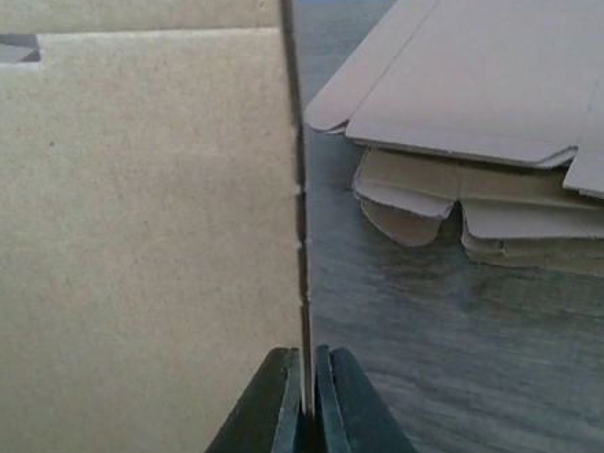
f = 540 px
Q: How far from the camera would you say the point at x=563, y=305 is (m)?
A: approximately 0.248 m
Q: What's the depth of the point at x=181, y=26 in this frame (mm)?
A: approximately 75 mm
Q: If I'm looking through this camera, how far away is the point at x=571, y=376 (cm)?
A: approximately 22.6 cm
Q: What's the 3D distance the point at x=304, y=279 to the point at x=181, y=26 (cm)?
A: approximately 4.6 cm
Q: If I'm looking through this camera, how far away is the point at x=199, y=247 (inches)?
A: approximately 3.7 in
